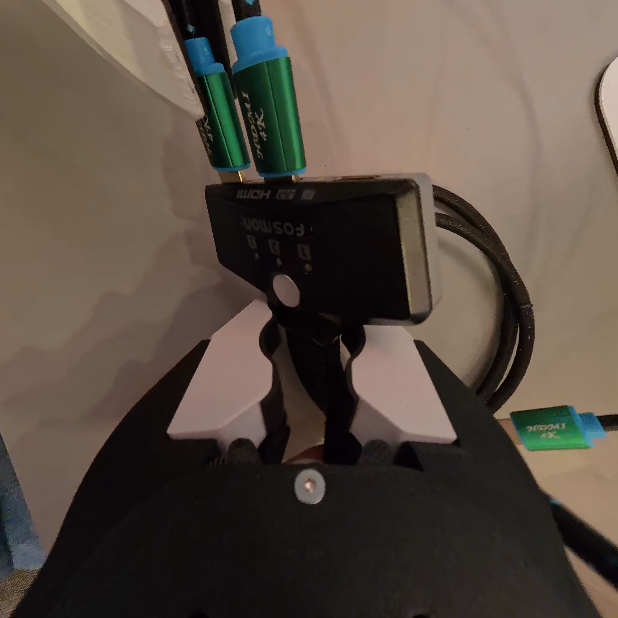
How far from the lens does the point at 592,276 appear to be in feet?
0.55

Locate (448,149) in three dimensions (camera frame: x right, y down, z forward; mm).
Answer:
(88, -100, 163)

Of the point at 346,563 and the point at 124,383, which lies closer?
the point at 346,563

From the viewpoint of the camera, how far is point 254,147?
0.254 ft

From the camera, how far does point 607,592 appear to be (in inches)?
6.72

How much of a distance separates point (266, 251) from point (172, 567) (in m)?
0.08

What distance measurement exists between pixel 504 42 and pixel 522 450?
26.0 cm

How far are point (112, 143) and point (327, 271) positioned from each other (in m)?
0.16

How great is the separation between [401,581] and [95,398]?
0.18m

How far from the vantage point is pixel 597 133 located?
0.550 feet

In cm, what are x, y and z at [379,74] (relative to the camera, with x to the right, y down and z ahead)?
(4.3, -14.5, 16.0)

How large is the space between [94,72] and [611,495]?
0.41m

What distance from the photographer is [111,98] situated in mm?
150

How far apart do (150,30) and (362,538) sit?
4.57 inches

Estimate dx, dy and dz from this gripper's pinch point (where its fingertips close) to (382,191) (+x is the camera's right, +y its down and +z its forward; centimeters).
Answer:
(1.7, -1.2, -9.3)

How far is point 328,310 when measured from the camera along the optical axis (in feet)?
0.29

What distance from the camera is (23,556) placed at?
20.2cm

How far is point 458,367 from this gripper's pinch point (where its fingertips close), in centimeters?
10.9

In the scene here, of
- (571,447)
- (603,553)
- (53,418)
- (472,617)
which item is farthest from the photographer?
(53,418)

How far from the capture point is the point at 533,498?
5.2 cm

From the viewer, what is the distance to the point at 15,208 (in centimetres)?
14.8

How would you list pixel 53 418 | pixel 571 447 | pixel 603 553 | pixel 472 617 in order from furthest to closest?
pixel 53 418 → pixel 571 447 → pixel 603 553 → pixel 472 617

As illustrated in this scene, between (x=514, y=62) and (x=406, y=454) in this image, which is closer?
(x=406, y=454)

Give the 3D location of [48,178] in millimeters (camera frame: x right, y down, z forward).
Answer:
(-150, -75, 149)

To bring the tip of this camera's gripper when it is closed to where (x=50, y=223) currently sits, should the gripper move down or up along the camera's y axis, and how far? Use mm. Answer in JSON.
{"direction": "up", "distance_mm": 34}

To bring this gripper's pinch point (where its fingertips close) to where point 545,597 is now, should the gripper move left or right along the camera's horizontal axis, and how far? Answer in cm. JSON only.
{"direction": "right", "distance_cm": 3.4}

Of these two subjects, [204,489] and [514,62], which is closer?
[204,489]
